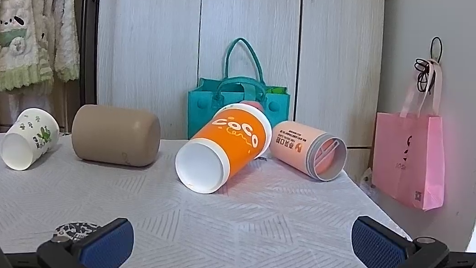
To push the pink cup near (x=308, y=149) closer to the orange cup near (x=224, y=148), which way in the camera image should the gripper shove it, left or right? left
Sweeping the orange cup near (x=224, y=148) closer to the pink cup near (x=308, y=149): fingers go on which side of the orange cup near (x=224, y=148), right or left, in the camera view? left
